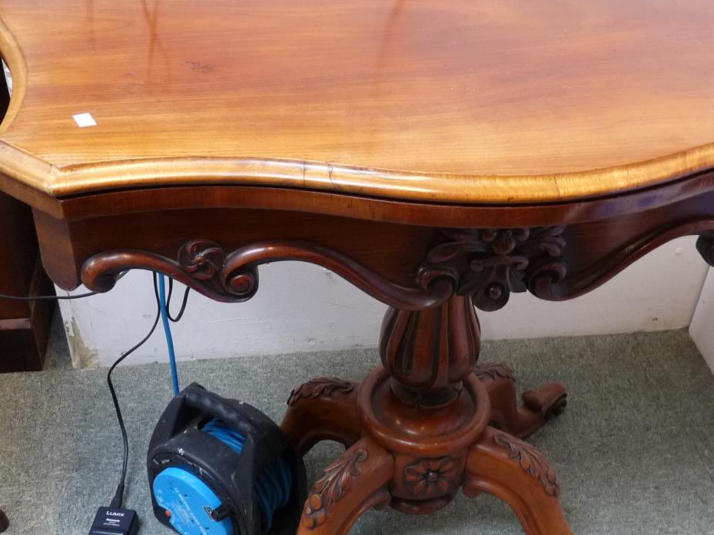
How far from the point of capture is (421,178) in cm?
61

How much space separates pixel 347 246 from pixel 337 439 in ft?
1.85

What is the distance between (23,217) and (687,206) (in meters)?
1.07

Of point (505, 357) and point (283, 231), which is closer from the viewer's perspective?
point (283, 231)

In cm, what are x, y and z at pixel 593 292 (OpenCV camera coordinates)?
(42, 4, 148)

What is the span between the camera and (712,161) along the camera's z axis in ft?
2.13

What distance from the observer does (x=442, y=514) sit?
121 centimetres

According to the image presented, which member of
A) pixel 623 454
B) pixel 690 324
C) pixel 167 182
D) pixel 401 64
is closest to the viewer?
pixel 167 182

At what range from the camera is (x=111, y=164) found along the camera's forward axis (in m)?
0.61

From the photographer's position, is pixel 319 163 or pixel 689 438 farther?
pixel 689 438

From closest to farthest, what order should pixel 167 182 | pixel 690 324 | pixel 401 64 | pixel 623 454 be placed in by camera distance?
pixel 167 182, pixel 401 64, pixel 623 454, pixel 690 324

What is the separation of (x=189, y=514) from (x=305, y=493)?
172 millimetres

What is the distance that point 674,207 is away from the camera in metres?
0.72

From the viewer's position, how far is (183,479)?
1.04 metres

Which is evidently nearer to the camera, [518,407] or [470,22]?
[470,22]

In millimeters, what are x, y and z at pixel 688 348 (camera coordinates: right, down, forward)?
(602, 146, 1511)

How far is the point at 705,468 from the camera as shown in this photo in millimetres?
1275

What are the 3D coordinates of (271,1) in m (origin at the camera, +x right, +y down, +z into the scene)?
(-0.08, -0.27, 0.88)

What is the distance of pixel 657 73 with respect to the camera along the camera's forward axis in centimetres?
77

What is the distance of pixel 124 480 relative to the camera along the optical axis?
48.9 inches

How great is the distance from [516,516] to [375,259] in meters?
0.64

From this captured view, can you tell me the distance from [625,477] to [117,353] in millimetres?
841

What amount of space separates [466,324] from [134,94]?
477 millimetres
